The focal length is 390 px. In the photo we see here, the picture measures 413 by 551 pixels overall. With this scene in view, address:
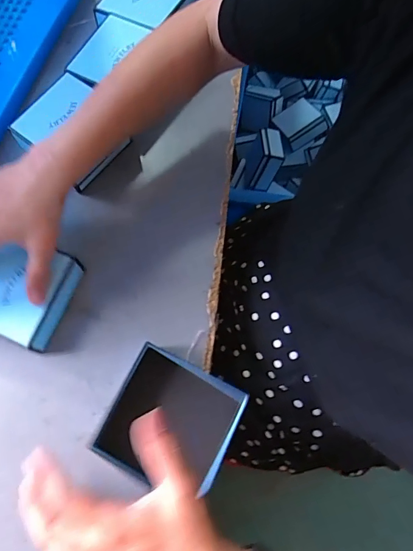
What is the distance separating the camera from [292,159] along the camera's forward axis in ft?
3.304

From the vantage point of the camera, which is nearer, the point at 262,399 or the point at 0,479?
the point at 0,479

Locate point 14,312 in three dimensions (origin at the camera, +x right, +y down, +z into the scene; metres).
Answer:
(-0.186, 0.035, 0.352)

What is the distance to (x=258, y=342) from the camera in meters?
0.436

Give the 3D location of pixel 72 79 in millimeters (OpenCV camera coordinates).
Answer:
(-158, -229, 425)

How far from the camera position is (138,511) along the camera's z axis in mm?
278

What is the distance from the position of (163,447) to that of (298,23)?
1.091ft

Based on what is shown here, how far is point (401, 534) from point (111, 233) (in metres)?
0.547

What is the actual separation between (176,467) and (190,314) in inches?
6.04

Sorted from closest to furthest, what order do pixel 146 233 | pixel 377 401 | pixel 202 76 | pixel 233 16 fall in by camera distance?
pixel 377 401, pixel 233 16, pixel 202 76, pixel 146 233

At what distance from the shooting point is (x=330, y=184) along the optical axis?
0.942ft

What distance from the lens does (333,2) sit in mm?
277

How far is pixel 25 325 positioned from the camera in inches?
13.78

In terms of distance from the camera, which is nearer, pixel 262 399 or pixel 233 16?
pixel 233 16

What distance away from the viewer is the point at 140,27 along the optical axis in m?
0.447

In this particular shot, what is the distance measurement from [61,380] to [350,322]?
10.36 inches

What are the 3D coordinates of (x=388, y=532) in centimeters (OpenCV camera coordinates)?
(23.5, 34.0, 57.5)

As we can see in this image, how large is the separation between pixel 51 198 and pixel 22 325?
0.124 metres

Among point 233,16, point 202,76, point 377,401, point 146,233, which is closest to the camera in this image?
point 377,401

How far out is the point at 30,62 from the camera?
1.583 feet

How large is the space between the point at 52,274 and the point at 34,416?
138 mm

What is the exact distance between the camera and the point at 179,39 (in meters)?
0.341
